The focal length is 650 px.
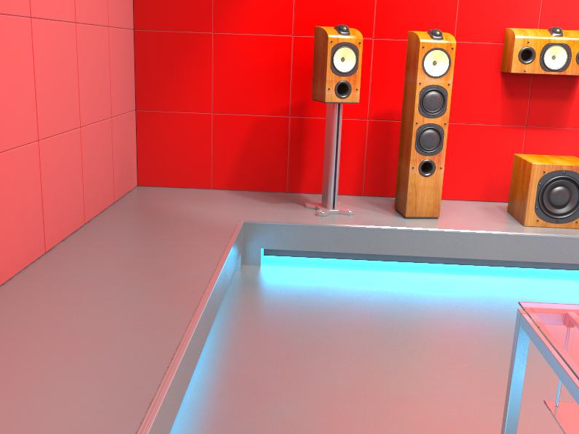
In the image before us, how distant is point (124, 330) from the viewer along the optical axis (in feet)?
7.04

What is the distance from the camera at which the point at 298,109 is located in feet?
13.7

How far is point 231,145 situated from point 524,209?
6.06ft

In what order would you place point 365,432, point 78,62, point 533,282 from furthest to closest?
point 533,282 → point 78,62 → point 365,432

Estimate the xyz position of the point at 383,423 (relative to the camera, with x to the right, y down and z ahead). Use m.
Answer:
(0.30, 0.67, 2.11)

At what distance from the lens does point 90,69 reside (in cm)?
336

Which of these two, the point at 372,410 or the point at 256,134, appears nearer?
the point at 372,410

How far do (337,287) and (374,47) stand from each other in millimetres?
1618

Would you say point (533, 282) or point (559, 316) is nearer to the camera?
point (559, 316)

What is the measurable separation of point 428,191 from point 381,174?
0.59 m

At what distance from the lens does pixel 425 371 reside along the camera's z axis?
8.11ft

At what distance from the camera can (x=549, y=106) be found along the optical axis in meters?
4.09

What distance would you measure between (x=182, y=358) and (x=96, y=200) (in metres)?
1.80

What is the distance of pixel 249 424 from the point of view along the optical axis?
2081 millimetres

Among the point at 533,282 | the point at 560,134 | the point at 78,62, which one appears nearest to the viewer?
the point at 78,62

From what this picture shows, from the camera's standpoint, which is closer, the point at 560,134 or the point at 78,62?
the point at 78,62

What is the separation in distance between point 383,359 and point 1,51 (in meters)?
1.86

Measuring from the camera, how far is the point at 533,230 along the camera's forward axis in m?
3.59

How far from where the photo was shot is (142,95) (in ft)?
13.8

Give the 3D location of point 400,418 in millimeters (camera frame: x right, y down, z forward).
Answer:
(367, 664, 2145)

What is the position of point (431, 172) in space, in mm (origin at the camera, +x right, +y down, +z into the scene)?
(803, -253, 3680)

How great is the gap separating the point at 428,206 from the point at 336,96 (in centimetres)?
82

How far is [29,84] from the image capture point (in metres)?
2.66
